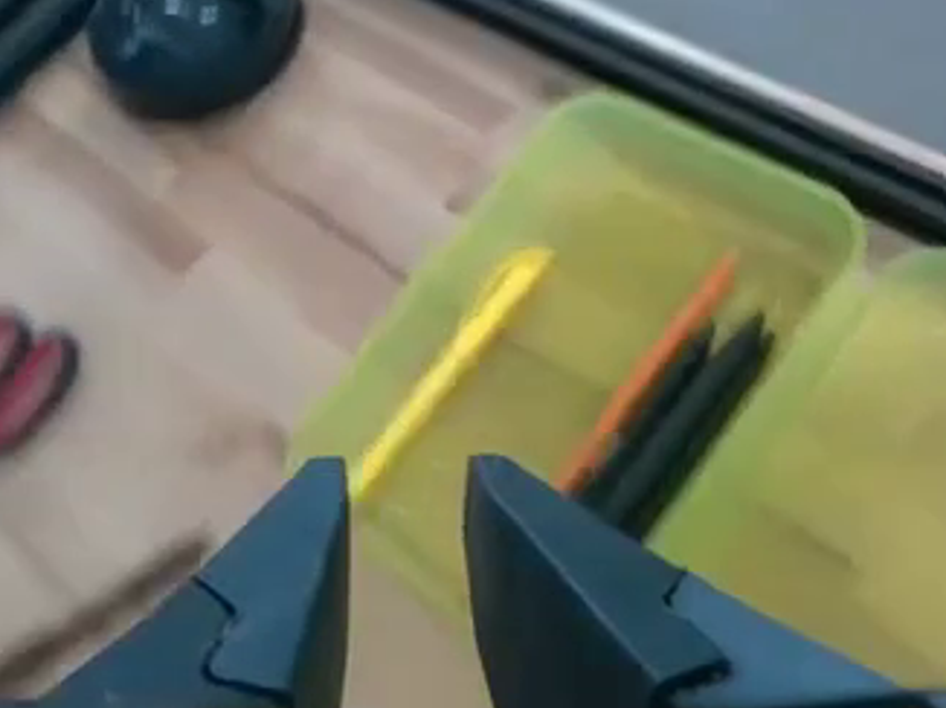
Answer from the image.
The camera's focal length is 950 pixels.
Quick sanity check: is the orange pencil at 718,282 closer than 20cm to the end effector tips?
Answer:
No.
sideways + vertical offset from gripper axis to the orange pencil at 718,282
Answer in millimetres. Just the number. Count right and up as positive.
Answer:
(146, -56)
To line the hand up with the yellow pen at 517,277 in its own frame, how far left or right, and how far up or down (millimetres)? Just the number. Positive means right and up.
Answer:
(68, -61)
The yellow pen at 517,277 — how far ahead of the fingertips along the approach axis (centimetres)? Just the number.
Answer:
30.0
